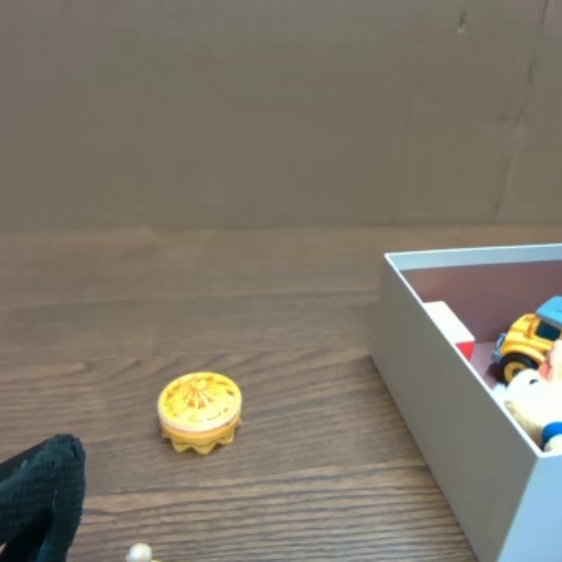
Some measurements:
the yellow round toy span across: 5 cm
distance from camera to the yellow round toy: 31 cm
